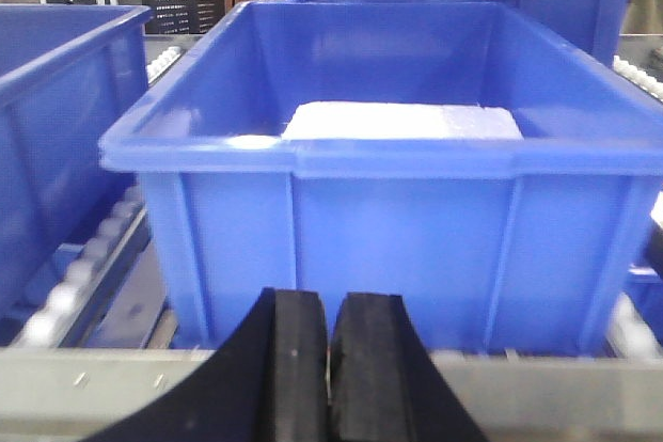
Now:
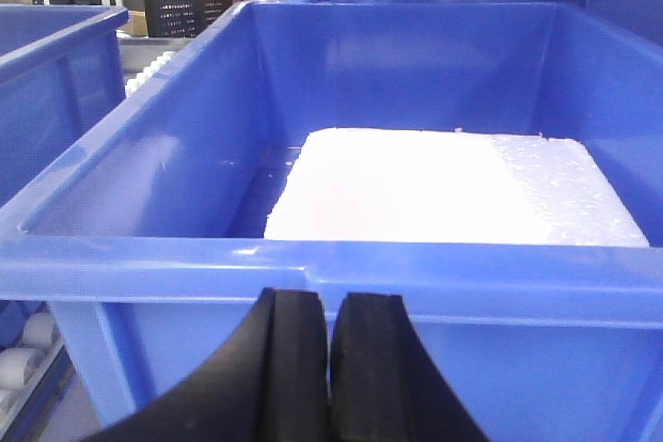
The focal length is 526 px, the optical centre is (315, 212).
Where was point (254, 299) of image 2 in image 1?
[265, 168]
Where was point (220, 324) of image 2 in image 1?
[244, 191]
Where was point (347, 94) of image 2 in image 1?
[330, 77]
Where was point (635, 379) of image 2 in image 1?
[489, 224]
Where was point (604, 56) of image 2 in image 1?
[523, 42]
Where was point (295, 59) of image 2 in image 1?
[287, 48]
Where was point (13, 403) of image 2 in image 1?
[87, 288]
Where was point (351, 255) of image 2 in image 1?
[319, 142]
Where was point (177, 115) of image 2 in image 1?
[203, 83]
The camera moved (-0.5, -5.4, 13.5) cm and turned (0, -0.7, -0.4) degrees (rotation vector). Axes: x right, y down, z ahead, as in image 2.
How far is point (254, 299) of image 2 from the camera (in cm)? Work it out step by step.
Same point in image 1: (265, 168)
Lens distortion: small
Corrected for the turn = (265, 168) rotated by (0, 0.7, 0.4) degrees = (272, 168)
Disparity in y = 168 - 299 = -131 px
Pixels from centre = 168 - 212 = -44 px
Depth = (focal length · move down - pixels from centre · move ahead) / disparity = (526 · (-5.4) - (-44) · 13.5) / (-131) = (-2840.4 - (-594)) / (-131) = -2246.4 / (-131) = 17.1 cm
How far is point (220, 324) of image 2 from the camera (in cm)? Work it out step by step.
Same point in image 1: (244, 191)
Lens distortion: small
Corrected for the turn = (244, 191) rotated by (0, 0.7, 0.4) degrees = (251, 191)
Disparity in y = 191 - 324 = -133 px
Pixels from centre = 191 - 212 = -21 px
Depth = (focal length · move down - pixels from centre · move ahead) / disparity = (526 · (-5.4) - (-21) · 13.5) / (-133) = (-2840.4 - (-283.5)) / (-133) = -2556.9 / (-133) = 19.2 cm
